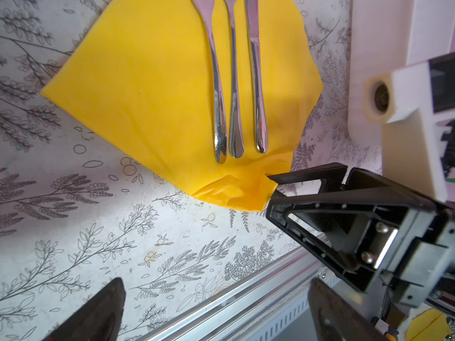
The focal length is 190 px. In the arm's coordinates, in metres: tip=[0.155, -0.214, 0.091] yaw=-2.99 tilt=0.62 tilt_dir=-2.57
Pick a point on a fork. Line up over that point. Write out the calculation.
Fork: pixel (205, 13)
Where the gripper would land: (161, 223)
Gap right in the picture ~ 0.041 m
Gap up in the picture ~ 0.153 m
Picture right, in the arm's axes = (cos(yaw), sin(yaw)) = (cos(-2.99), sin(-2.99)) = (-0.989, -0.151)
Picture up, in the arm's axes = (-sin(yaw), cos(yaw)) = (0.151, -0.989)
Move = gap right * picture right + gap up * picture up = 0.041 * (-0.989, -0.151) + 0.153 * (0.151, -0.989) = (-0.017, -0.158) m
New position = tip + move = (0.155, -0.214) + (-0.017, -0.158) = (0.138, -0.372) m
Length of the move = sqrt((-0.017)**2 + (-0.158)**2) = 0.159 m
Already lined up (within 0.02 m)? 0.159 >= 0.02, so no
